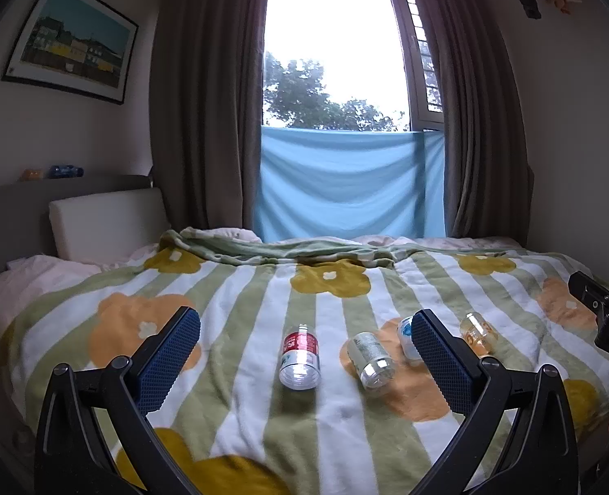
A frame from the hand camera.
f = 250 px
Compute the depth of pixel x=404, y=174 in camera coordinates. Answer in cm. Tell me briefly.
Pixel x=404, y=174 sits 126.3 cm from the camera.

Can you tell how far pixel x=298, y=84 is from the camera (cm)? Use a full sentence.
Relative to the camera, pixel x=298, y=84 sits at a depth of 118.3 cm.

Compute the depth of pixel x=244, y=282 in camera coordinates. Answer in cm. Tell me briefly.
By my estimate, pixel x=244, y=282 is 71.7 cm from the camera.

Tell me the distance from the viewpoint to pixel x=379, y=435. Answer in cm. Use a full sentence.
Relative to the camera, pixel x=379, y=435 sits at a depth of 25.6 cm.

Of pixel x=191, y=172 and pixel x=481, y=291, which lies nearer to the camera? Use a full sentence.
Between pixel x=191, y=172 and pixel x=481, y=291, the one closer to the camera is pixel x=481, y=291.

